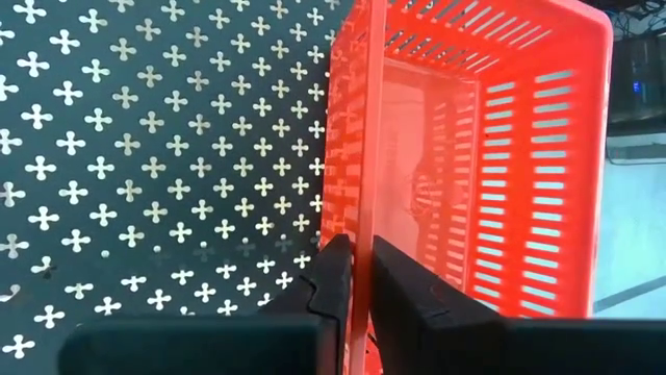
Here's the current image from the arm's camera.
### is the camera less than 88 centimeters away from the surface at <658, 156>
no

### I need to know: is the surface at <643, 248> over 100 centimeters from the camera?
yes

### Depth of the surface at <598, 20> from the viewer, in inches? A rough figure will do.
6 inches

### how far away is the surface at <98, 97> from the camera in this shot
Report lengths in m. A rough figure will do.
0.13 meters

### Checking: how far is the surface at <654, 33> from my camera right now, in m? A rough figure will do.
1.68 meters

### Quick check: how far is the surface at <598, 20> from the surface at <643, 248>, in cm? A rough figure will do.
288 centimeters

